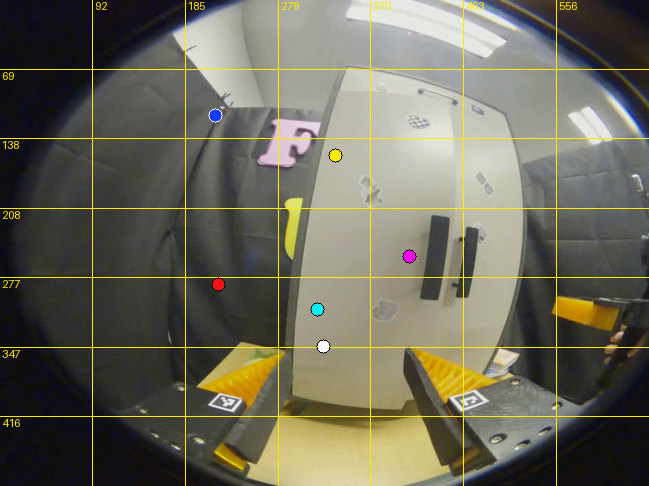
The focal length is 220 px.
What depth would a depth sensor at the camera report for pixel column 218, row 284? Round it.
91 centimeters
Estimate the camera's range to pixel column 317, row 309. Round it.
40 centimeters
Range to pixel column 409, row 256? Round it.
39 centimeters
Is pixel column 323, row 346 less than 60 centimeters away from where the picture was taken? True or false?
True
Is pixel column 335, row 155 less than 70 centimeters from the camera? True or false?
True
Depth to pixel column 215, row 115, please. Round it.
94 centimeters
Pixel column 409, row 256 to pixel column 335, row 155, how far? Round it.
27 centimeters
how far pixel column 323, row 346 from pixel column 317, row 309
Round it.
10 centimeters
